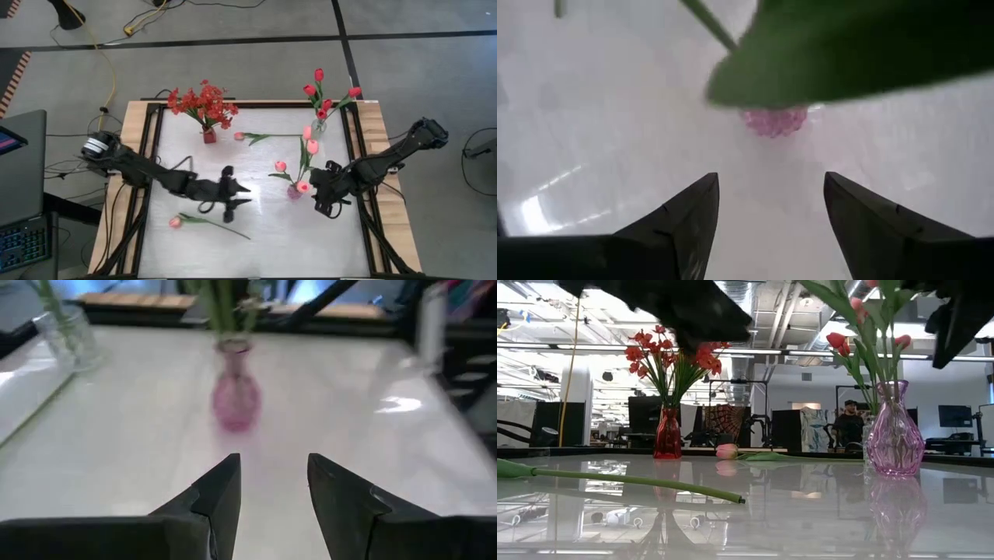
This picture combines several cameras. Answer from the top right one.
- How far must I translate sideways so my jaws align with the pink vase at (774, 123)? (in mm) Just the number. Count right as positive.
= 14
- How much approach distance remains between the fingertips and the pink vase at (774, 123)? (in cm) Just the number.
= 14.2
